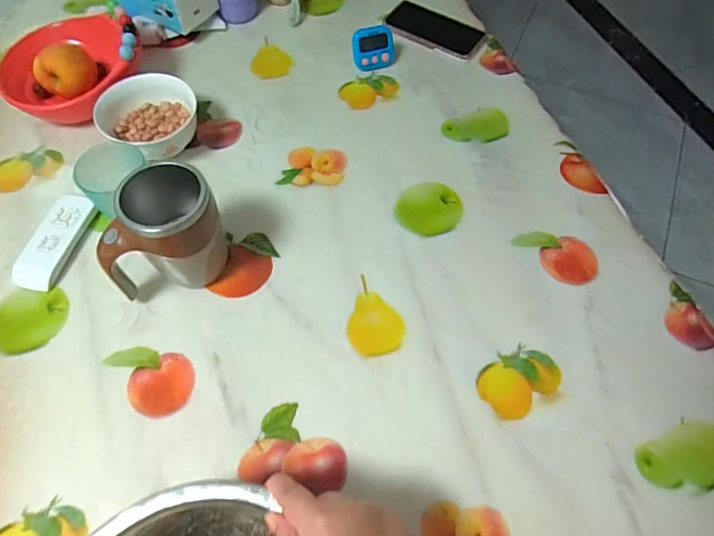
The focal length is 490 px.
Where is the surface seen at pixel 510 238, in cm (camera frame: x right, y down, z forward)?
(19.5, -3.7, 62.3)

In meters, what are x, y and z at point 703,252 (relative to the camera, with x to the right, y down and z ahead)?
(1.166, -0.054, 1.643)

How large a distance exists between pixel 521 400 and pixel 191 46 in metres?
0.749

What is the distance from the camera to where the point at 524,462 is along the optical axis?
1.613 feet

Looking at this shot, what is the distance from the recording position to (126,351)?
0.541 metres

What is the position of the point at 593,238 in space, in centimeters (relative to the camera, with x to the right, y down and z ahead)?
(30.1, -3.7, 62.2)

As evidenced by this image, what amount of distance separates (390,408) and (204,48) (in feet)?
2.173

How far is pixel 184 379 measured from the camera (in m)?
0.532

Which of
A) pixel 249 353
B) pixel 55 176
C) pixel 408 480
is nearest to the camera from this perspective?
pixel 408 480

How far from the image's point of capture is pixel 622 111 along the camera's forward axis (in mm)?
1784

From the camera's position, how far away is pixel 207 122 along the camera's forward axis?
2.374 ft

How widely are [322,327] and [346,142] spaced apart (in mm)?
286

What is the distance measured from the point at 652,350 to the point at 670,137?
4.993ft

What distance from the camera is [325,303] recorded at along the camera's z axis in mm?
578

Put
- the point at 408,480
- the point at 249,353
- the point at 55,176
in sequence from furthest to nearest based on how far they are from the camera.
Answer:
the point at 55,176 → the point at 249,353 → the point at 408,480

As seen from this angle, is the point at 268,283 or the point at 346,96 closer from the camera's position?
the point at 268,283

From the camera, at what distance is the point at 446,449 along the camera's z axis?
49.7 cm

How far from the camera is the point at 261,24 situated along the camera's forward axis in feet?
2.753

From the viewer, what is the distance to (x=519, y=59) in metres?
2.061

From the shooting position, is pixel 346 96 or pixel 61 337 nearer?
pixel 61 337

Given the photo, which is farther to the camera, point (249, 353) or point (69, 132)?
point (69, 132)

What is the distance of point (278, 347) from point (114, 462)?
196mm

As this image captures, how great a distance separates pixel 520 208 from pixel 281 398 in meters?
0.390
